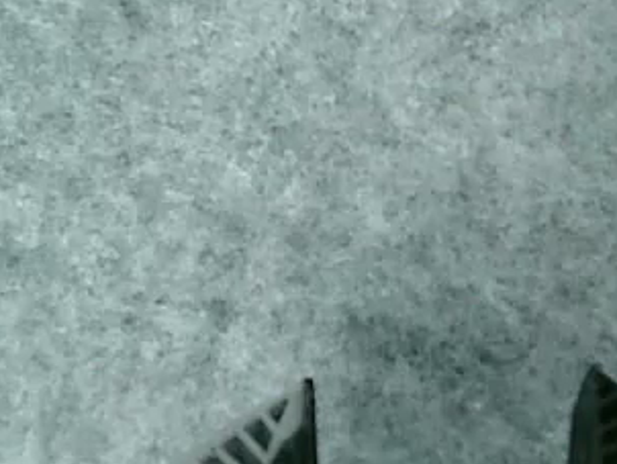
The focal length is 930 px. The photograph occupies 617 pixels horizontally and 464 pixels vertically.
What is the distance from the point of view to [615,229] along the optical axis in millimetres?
121

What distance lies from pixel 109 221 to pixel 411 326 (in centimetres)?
4.1

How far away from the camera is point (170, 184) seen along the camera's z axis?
0.123m

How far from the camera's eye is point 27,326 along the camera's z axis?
0.123 m

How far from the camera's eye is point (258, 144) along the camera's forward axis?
123 mm

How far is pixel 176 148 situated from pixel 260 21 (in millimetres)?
20

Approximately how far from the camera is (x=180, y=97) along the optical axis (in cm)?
12.3

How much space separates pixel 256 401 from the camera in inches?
4.81

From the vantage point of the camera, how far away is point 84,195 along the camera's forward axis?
12.4 centimetres

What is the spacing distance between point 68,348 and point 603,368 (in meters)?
0.070

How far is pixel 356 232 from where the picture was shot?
0.401ft

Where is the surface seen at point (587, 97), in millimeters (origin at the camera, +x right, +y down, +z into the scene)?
(37, -18, 121)

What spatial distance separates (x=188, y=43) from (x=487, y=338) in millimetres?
55

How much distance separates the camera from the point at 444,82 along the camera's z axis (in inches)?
4.80

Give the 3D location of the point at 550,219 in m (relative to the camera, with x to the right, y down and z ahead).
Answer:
(0.032, -0.002, 0.121)

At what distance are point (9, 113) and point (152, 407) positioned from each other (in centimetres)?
4.2

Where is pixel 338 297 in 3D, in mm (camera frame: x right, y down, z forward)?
(4, 9, 122)
